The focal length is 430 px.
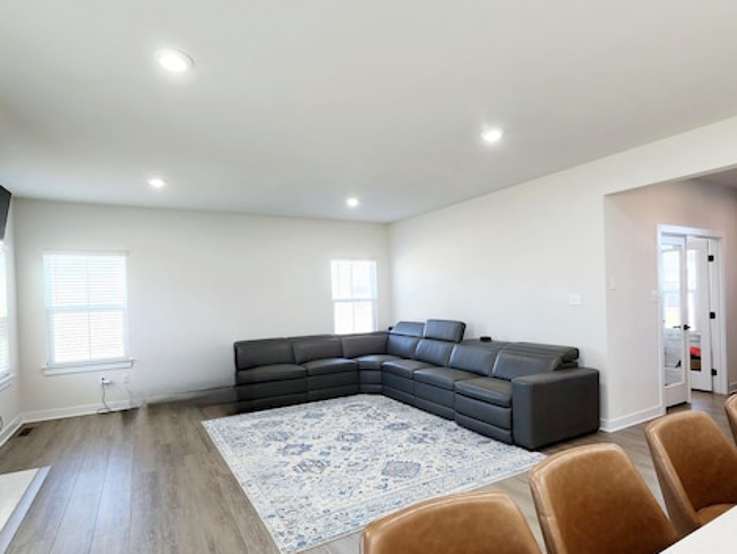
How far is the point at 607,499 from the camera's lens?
1.18 meters

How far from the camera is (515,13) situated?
1.95m

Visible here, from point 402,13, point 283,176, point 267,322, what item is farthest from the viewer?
point 267,322

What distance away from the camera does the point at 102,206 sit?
5.38m

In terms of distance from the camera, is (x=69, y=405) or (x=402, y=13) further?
(x=69, y=405)

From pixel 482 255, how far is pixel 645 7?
3.63 meters

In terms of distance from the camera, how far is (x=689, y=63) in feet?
7.81

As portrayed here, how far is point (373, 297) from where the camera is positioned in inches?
284

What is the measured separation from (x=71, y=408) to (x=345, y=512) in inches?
165

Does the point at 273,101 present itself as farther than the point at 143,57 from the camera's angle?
Yes

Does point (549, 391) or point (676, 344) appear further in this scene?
point (676, 344)

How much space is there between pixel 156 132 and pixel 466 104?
2.17 meters

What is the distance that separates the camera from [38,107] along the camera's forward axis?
2.76 metres

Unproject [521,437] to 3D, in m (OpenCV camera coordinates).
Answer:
(1.33, 1.40, 3.62)

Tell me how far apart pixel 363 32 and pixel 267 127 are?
1277 millimetres

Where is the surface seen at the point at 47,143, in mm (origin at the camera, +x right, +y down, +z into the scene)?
(-2391, -981, 3349)

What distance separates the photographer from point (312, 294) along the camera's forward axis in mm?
6658

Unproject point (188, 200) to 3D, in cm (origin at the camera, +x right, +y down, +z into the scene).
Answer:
(-213, -89, 526)

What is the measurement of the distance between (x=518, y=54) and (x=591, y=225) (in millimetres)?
2380

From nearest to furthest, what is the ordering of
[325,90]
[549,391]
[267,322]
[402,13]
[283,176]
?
[402,13], [325,90], [549,391], [283,176], [267,322]

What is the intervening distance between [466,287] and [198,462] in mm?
3758

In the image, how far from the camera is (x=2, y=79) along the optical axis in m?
2.43

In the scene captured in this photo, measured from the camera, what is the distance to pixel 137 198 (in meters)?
5.10
